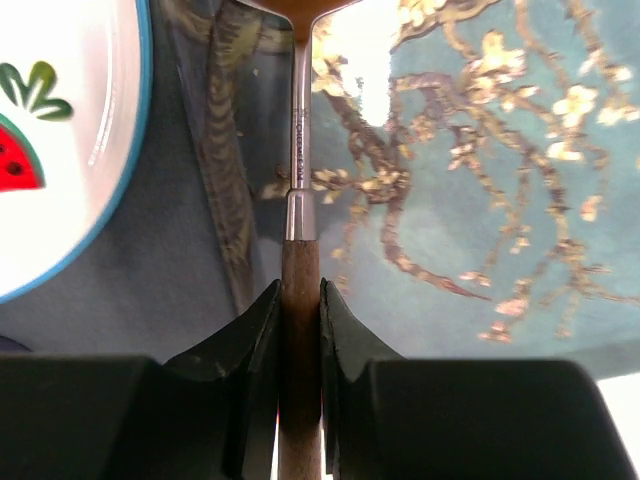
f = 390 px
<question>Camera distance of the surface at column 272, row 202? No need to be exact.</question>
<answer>0.15m</answer>
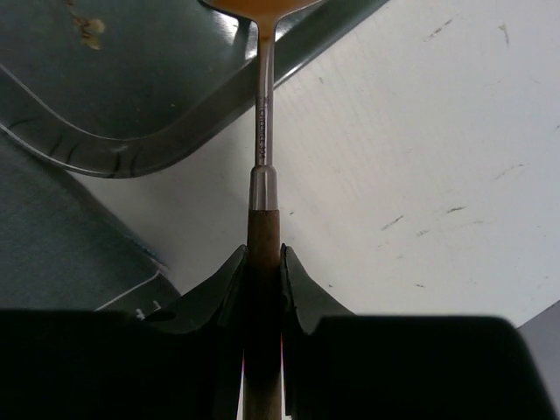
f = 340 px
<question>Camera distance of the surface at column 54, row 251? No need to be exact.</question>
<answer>0.15m</answer>
